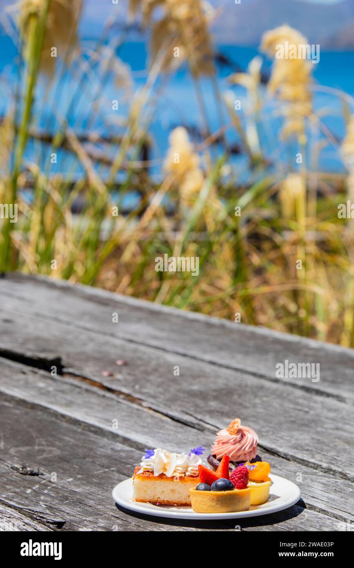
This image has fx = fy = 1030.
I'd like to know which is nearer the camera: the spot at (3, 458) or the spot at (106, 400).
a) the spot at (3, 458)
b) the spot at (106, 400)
a) the spot at (3, 458)
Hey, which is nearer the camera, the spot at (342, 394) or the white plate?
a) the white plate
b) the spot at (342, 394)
a) the white plate
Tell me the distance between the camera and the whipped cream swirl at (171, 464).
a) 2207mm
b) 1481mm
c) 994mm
c) 994mm
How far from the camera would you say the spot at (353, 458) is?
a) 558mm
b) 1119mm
b) 1119mm
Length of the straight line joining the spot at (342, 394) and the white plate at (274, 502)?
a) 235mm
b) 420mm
b) 420mm
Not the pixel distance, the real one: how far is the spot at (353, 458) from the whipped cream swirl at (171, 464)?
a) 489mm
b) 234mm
b) 234mm
